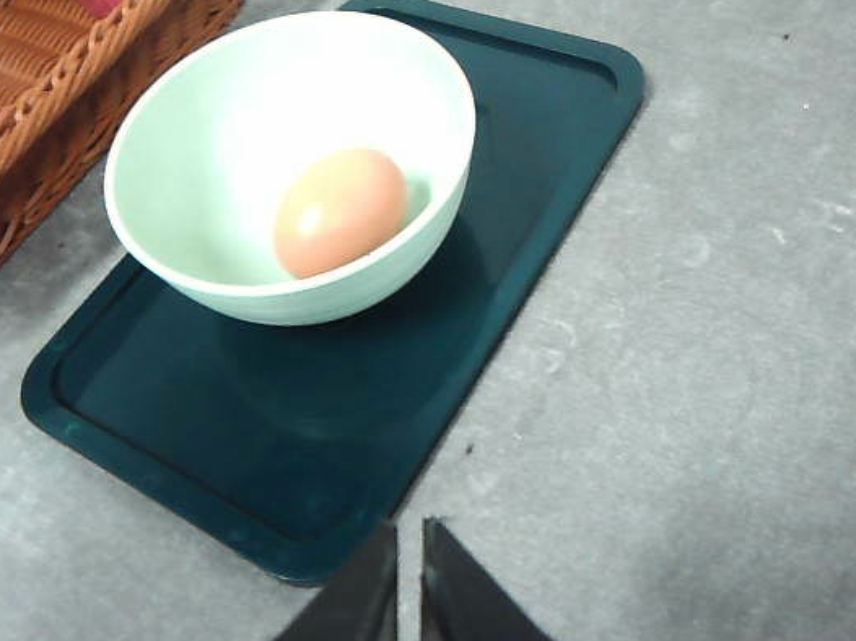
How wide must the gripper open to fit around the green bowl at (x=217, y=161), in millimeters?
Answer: ~130 mm
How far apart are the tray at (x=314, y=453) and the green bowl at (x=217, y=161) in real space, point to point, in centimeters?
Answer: ~12.8 cm
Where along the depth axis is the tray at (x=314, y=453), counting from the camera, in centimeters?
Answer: ~26.4 cm
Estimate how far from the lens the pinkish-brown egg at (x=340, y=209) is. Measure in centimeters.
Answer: ~26.4 cm
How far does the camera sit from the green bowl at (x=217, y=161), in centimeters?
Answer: ~30.0 cm
